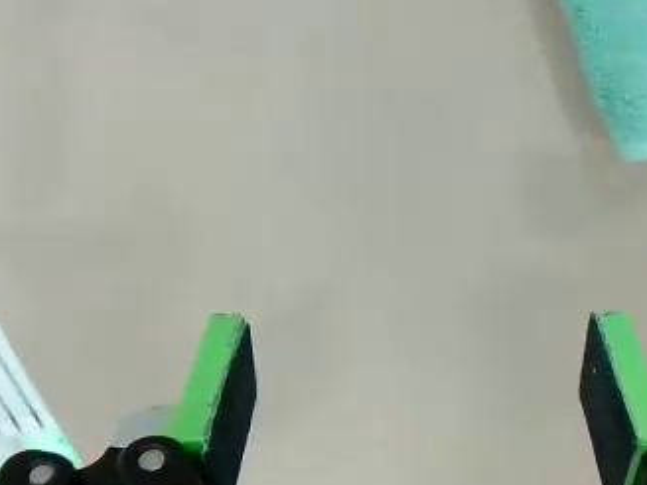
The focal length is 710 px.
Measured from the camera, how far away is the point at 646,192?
0.269 meters

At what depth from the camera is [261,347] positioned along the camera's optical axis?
0.333 meters

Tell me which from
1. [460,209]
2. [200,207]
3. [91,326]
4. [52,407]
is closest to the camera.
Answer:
[460,209]

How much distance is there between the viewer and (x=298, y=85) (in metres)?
0.280

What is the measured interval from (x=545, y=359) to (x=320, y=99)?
15.2 centimetres

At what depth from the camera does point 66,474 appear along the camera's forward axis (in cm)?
10.0

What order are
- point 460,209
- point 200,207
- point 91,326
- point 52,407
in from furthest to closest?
point 52,407 > point 91,326 > point 200,207 > point 460,209

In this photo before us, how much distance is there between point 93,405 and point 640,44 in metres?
0.322

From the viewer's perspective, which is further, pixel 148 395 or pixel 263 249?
pixel 148 395

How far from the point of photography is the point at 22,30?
295mm

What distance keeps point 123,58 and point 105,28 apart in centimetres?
1.5

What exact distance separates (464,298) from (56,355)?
8.49 inches

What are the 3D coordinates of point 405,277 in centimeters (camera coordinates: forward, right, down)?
(30.4, 3.5, 1.5)

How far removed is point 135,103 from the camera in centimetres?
29.7

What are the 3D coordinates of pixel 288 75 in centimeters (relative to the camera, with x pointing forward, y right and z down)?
(27.9, -1.4, -6.6)

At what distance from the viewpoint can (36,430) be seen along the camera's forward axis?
0.585m

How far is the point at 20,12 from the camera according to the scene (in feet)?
0.955

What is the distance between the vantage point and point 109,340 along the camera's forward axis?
1.149 feet

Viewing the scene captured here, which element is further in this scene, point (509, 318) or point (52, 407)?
point (52, 407)

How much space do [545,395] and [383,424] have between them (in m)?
0.078

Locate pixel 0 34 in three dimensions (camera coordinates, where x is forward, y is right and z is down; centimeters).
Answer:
(29.7, -15.1, -9.2)

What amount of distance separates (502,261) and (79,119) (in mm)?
195

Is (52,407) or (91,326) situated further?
(52,407)
